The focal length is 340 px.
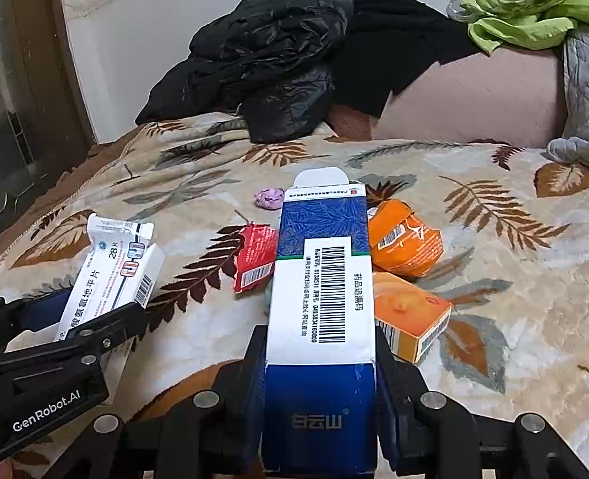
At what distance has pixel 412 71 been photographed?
540mm

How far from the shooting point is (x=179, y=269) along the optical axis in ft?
1.05

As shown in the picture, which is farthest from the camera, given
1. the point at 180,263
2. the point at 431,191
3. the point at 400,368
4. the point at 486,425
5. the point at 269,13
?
the point at 269,13

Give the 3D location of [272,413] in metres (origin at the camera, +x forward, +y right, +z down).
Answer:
(0.091, -0.007, 0.052)

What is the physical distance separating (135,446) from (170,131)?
67.6 centimetres

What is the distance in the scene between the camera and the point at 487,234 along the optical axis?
0.973ft

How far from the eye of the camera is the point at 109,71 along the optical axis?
3.105 ft

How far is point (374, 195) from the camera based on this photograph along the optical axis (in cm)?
39.3

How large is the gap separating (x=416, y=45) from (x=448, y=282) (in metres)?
0.50

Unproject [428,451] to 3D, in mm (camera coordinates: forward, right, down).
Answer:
(61, 30, 48)

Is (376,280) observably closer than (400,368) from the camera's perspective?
No

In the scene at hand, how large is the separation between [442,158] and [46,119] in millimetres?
1118

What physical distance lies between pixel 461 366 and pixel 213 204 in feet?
1.02

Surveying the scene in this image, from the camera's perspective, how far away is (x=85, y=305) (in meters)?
0.18

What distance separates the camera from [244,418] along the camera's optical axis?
0.245 feet

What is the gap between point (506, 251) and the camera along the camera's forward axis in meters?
0.28

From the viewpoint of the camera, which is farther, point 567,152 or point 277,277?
point 567,152

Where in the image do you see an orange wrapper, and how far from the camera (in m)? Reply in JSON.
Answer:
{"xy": [404, 239], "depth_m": 0.245}
